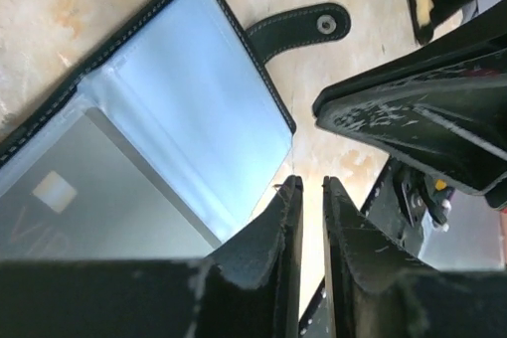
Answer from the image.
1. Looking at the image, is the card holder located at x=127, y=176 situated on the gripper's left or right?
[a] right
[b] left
b
